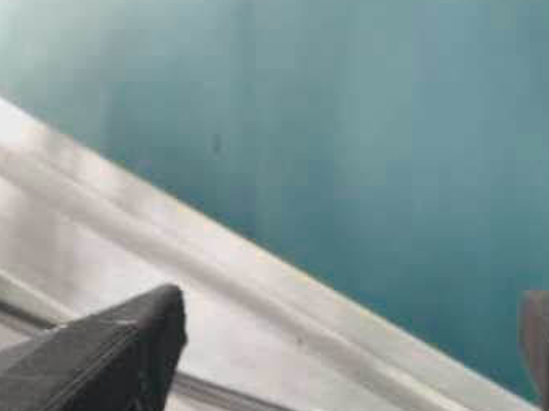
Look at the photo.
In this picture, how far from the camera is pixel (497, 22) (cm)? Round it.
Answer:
About 34 cm from the camera.
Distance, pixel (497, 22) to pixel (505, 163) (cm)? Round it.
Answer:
That's roughly 5 cm.
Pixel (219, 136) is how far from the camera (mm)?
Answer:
It's about 326 mm away.
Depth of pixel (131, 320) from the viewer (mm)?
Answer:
It's roughly 130 mm from the lens.
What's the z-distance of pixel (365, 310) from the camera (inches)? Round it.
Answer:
About 11 in from the camera.
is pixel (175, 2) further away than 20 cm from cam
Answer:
Yes.
